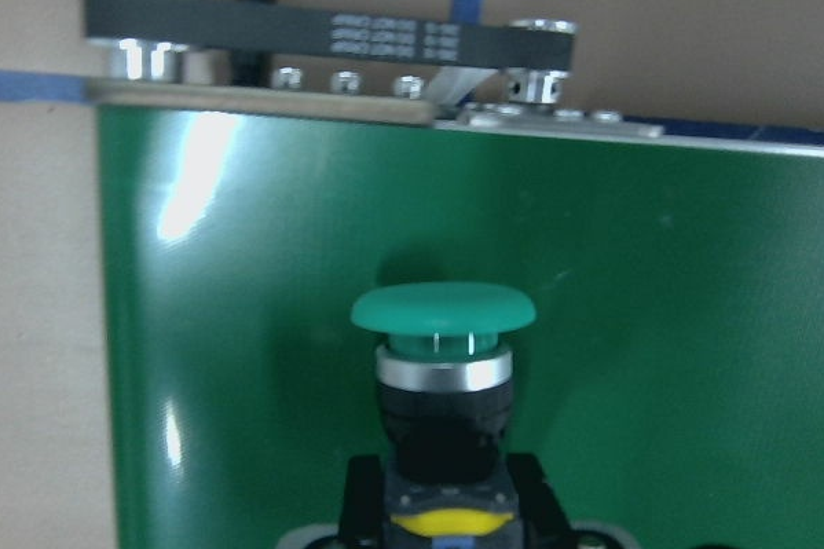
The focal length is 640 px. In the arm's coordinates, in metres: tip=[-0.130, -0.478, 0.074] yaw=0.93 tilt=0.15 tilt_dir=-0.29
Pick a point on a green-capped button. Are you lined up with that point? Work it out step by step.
Green-capped button: pixel (438, 318)
Going straight down, the gripper lands at: (435, 467)
Gap right in the image ~ -0.003 m
Gap up in the image ~ 0.050 m
Image right, in the arm's axes = (cos(yaw), sin(yaw)) = (cos(0.93), sin(0.93)) = (0.598, 0.802)
Image up, in the arm's axes = (-sin(yaw), cos(yaw)) = (-0.802, 0.598)
Move = gap right * image right + gap up * image up = -0.003 * (0.598, 0.802) + 0.050 * (-0.802, 0.598) = (-0.042, 0.027) m
Goal = tip + move = (-0.130, -0.478) + (-0.042, 0.027) = (-0.172, -0.451) m
Distance to move = sqrt((-0.042)**2 + 0.027**2) = 0.050 m
Lined up (within 0.02 m)? 0.050 >= 0.02, so no
